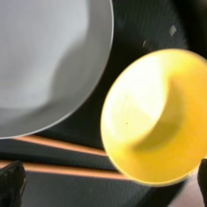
<question>distance from the grey-green plate at (4,57) to the bowl at (164,115) in centimetres? Just the number.</question>
<answer>16.4</answer>
<question>When you look at this photo, can you tell me which of the two, the bowl at (164,115) or the grey-green plate at (4,57), is positioned farther away from the camera that took it?</question>
<answer>bowl</answer>
<question>Could you check if the point at (52,161) is closer to the camera than 40 centimetres?</question>
<answer>Yes</answer>
